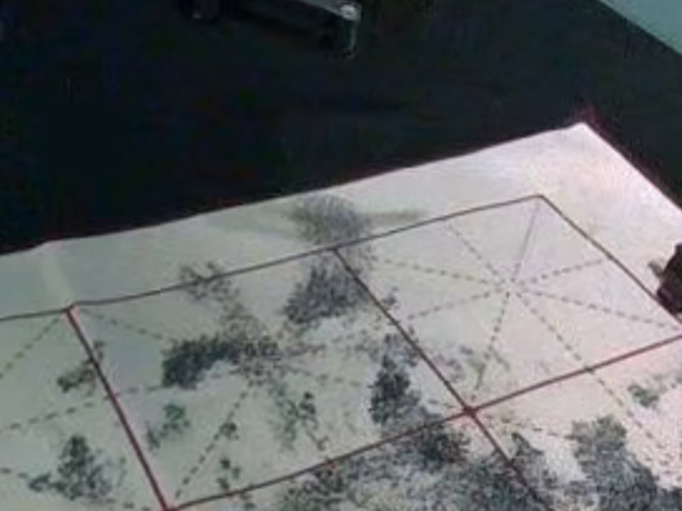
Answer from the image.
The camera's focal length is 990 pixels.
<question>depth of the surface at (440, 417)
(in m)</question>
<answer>around 0.313m</answer>
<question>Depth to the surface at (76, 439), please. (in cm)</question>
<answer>around 30.4cm</answer>
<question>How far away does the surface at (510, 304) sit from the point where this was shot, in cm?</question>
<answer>around 36.1cm</answer>
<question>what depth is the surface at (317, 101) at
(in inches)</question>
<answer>around 18.8in</answer>
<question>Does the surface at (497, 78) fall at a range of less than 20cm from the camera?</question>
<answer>no</answer>
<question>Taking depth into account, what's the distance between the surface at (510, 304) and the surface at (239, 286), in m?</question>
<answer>around 0.098m</answer>
